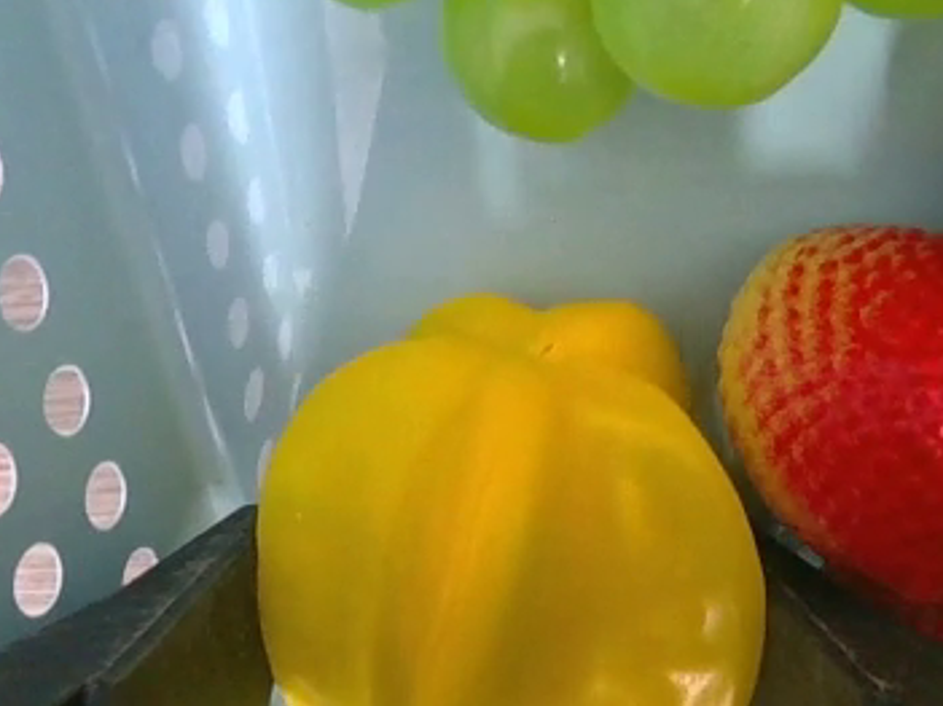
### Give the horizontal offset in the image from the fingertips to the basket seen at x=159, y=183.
Left by 4.1 cm.

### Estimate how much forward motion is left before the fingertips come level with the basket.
2.2 cm.

